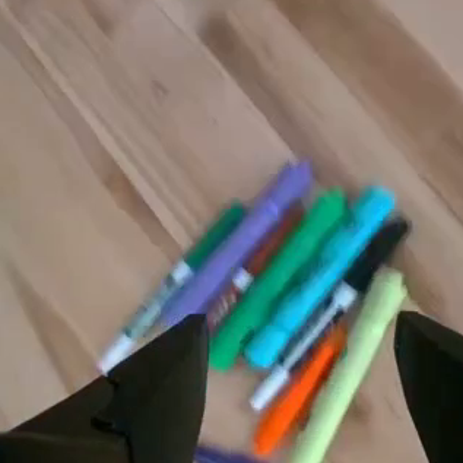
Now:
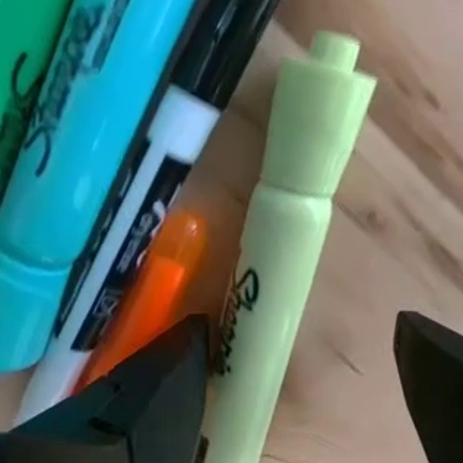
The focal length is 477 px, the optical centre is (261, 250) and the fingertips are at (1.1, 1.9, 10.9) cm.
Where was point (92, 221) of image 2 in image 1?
[303, 319]
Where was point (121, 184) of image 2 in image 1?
[319, 312]
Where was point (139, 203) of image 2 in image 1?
[324, 321]
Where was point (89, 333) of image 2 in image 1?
[293, 366]
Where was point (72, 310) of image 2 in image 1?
[289, 355]
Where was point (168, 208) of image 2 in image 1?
[334, 326]
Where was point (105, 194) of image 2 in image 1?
[311, 312]
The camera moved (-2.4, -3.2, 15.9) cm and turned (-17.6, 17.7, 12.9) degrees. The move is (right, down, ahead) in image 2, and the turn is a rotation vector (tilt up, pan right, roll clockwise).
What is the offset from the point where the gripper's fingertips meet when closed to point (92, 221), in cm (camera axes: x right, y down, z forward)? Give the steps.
In image 1: (303, 319)
Lens distortion: small
Without the rotation = (303, 319) rotated by (17.6, -17.7, -12.9) degrees = (152, 177)
Parallax in x = 152 - 92 = 60 px
Pixels from centre = 152 - 261 = -109 px
Depth = (focal length * move right - pixels from centre * move ahead) / parallax = (477 * (-2.4) - (-109) * 15.9) / 60 = (-1144.8 - (-1733.1)) / 60 = 588.3 / 60 = 9.8 cm
Right of the camera = (x - centre x) * depth / focal length = (92 - 261) * 9.8 / 477 = -3.5 cm
Down from the camera = (y - centre y) * depth / focal length = (221 - 250) * 9.8 / 477 = -0.6 cm
From the fingertips = (right, down, depth) - fingertips = (-3.5, -0.6, 9.8) - (1.1, 1.9, 10.9) = (-4.6, -2.5, -1.1) cm
Between the fingers? no
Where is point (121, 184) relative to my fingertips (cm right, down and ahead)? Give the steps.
In image 1: (319, 312)
Lens distortion: too large to triangulate
Estimated depth: about 9.0 cm
Right of the camera = (x - centre x) * depth / focal length = (121 - 261) * 9.0 / 477 = -2.6 cm
Down from the camera = (y - centre y) * depth / focal length = (184 - 250) * 9.0 / 477 = -1.2 cm
From the fingertips = (right, down, depth) - fingertips = (-2.6, -1.2, 9.0) - (1.1, 1.9, 10.9) = (-3.7, -3.1, -1.9) cm
Between the fingers? no
